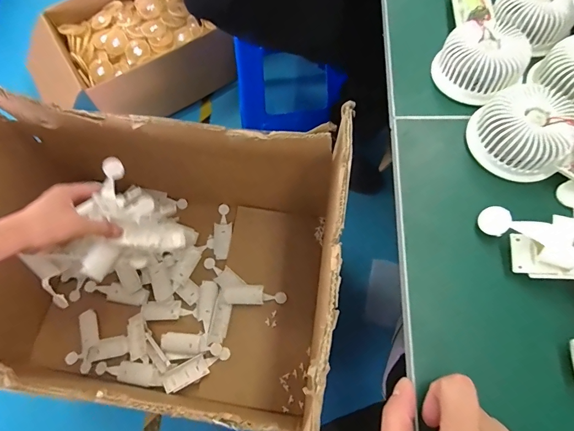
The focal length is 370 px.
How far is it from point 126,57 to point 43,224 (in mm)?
934

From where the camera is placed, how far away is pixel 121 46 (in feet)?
3.961

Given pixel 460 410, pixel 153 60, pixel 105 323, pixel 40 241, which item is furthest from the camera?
pixel 153 60

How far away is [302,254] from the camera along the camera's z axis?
2.681ft

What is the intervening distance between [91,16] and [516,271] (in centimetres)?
151.6

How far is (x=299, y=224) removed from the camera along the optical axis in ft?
2.740

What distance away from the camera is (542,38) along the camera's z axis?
392 mm

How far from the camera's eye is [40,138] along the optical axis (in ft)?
2.487

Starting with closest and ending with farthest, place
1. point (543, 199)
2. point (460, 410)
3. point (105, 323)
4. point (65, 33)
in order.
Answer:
point (460, 410) < point (543, 199) < point (105, 323) < point (65, 33)

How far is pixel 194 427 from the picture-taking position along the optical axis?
36.97 inches

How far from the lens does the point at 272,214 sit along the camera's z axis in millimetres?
860

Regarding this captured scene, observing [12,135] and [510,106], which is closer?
[510,106]

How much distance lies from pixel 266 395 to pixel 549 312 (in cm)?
57.3

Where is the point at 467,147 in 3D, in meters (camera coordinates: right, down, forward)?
(0.183, -0.069, 0.378)

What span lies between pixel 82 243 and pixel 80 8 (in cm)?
113.1

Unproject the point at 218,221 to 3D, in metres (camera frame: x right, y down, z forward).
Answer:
(-0.160, 0.015, 0.881)

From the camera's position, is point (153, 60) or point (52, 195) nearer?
point (52, 195)

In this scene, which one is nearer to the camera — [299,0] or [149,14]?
[299,0]

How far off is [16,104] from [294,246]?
21.64 inches

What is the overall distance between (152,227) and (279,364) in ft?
1.293

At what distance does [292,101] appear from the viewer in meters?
1.366

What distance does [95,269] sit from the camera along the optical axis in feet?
1.680

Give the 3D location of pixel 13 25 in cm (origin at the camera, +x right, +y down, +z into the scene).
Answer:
(-121.3, -84.2, 166.0)
